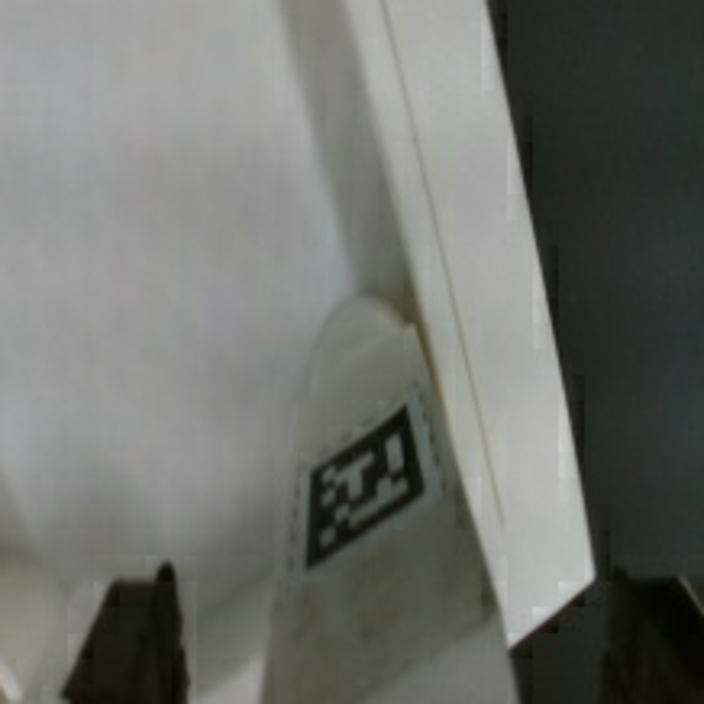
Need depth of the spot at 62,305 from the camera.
Approx. 5.7 in

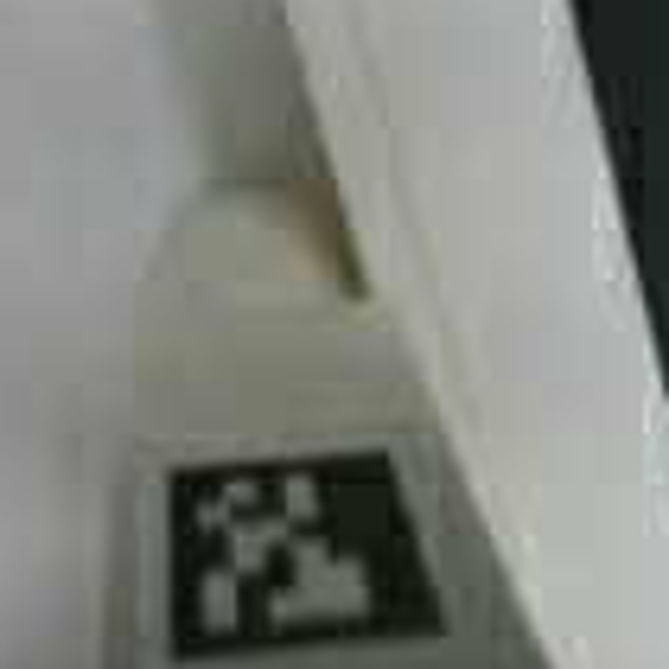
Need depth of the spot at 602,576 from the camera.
Approx. 4.9 in

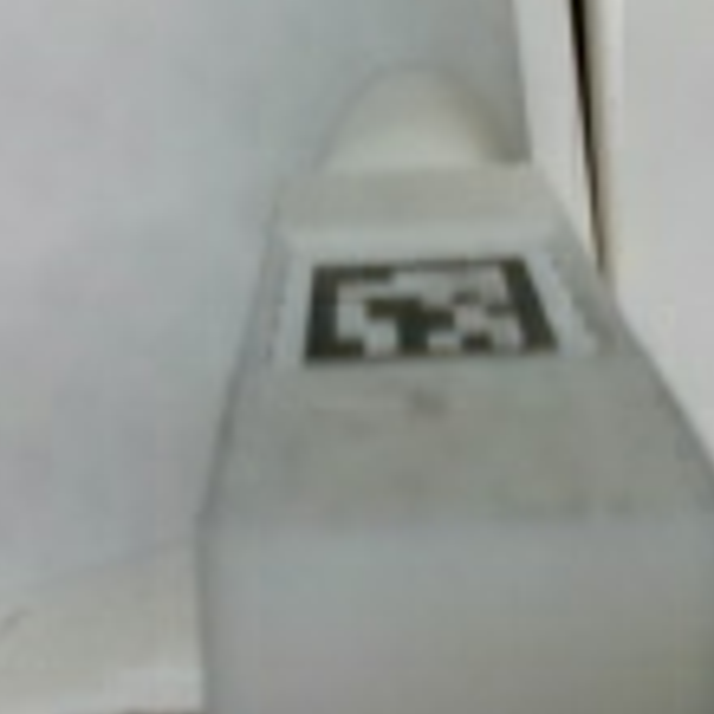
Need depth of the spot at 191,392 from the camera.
Approx. 6.5 in

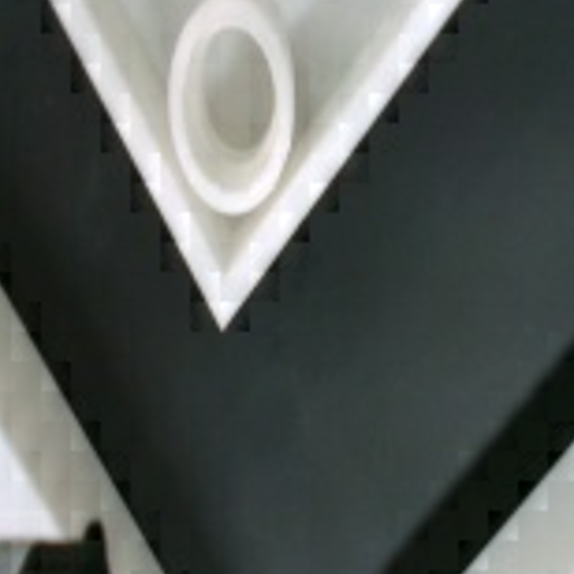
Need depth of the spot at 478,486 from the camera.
Approx. 8.2 in

